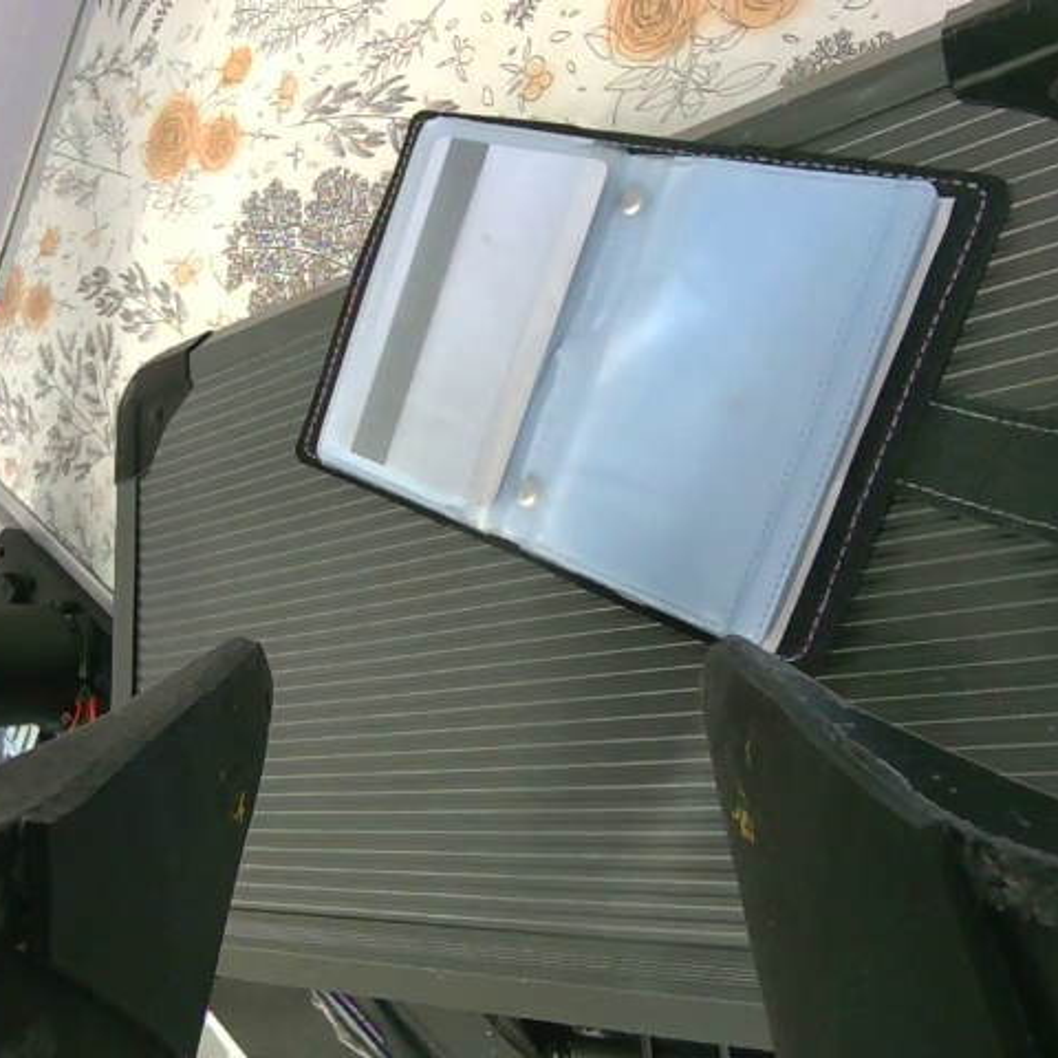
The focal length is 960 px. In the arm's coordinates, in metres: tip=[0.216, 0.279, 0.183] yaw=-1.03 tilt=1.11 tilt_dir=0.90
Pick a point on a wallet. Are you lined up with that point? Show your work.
Wallet: pixel (653, 320)
Spot straight below the gripper: (677, 653)
Offset right in the picture ~ -0.001 m
Offset up in the picture ~ 0.073 m
Picture right, in the arm's axes = (cos(yaw), sin(yaw)) = (cos(-1.03), sin(-1.03)) = (0.515, -0.857)
Picture up, in the arm's axes = (-sin(yaw), cos(yaw)) = (0.857, 0.515)
Move = offset right * picture right + offset up * picture up = -0.001 * (0.515, -0.857) + 0.073 * (0.857, 0.515) = (0.062, 0.038) m
Goal = tip + move = (0.216, 0.279) + (0.062, 0.038) = (0.278, 0.317) m
Length of the move = sqrt(0.062**2 + 0.038**2) = 0.073 m
Lined up (within 0.02 m)? 0.073 >= 0.02, so no
